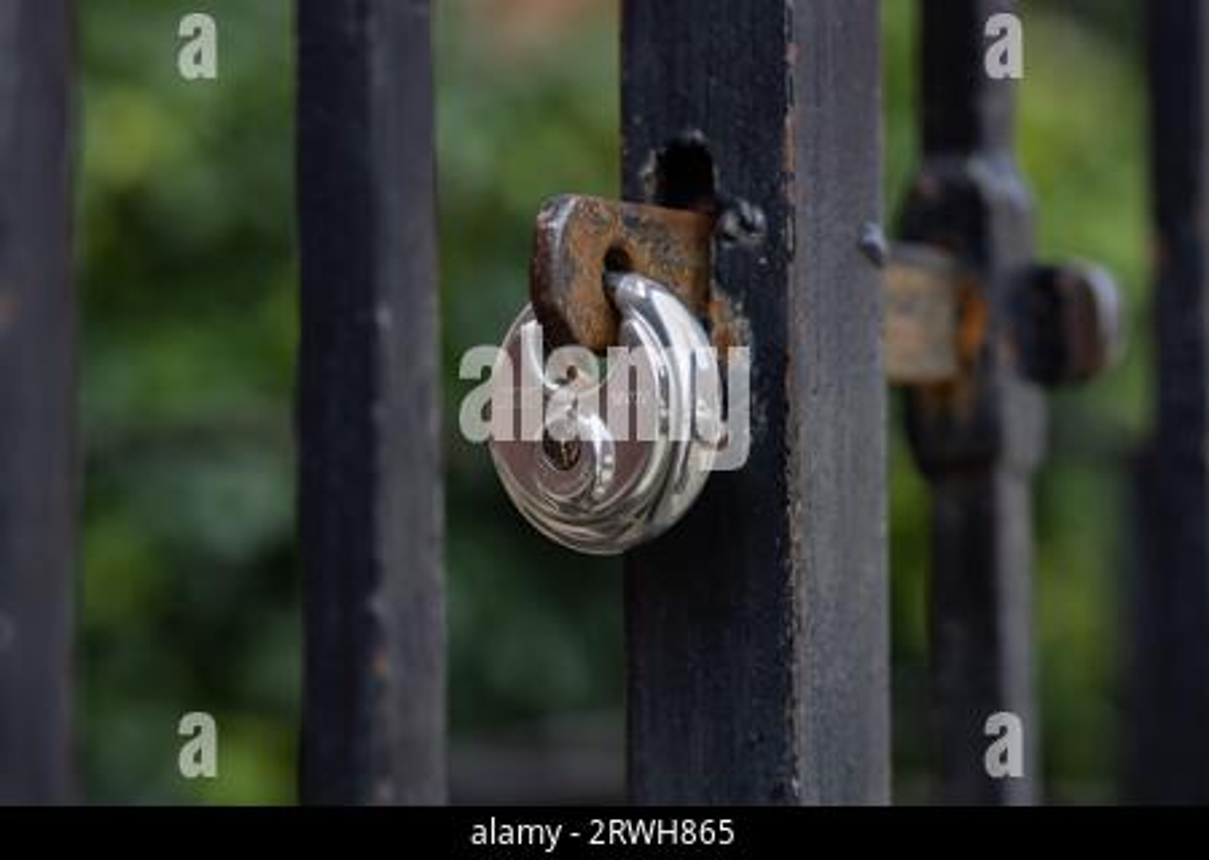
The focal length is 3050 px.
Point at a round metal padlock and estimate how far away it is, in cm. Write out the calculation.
Pixel: (608, 423)
Edge pixels: (549, 536), (675, 296)
Apparent size = √((675 − 549)² + (536 − 296)²) = 271 px
Physical size ≈ 6.7 cm
Distance from the camera = focal length × physical size ÷ apparent size = 3050 × 6.7 ÷ 271 = 75.4 cm
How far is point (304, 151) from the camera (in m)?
0.943
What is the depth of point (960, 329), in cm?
109.4
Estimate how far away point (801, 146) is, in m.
0.795
